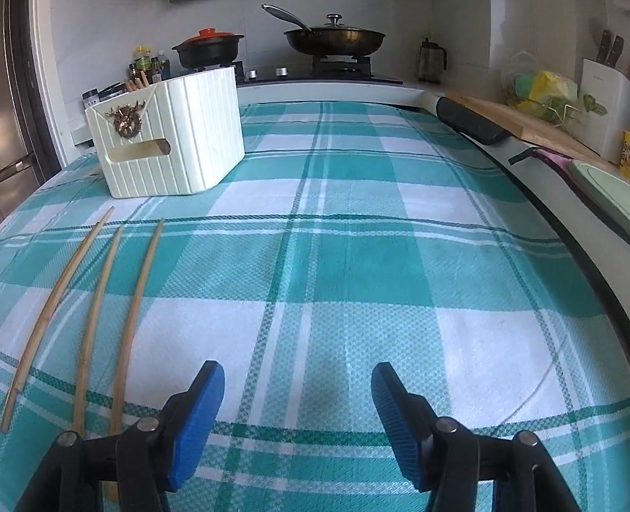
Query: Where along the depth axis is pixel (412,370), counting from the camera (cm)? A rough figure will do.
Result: Approximately 14 cm
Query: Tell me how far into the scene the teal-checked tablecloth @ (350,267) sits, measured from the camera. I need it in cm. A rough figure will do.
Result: Approximately 20 cm
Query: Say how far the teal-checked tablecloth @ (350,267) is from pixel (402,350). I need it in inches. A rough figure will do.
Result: Approximately 3 in
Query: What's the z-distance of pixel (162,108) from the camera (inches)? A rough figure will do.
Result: Approximately 9 in
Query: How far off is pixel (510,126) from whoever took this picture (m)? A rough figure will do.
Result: Approximately 0.31 m
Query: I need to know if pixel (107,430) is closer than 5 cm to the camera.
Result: No
